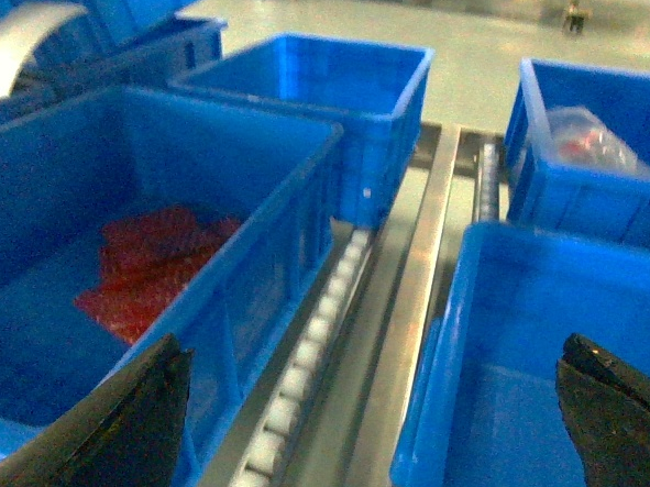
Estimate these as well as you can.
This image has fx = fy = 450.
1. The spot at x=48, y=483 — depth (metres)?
around 0.061 metres
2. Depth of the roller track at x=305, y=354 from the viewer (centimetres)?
around 44.7 centimetres
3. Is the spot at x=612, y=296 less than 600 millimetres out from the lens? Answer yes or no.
yes
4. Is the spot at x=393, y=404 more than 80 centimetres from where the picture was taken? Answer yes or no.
no
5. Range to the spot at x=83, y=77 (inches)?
around 24.6 inches
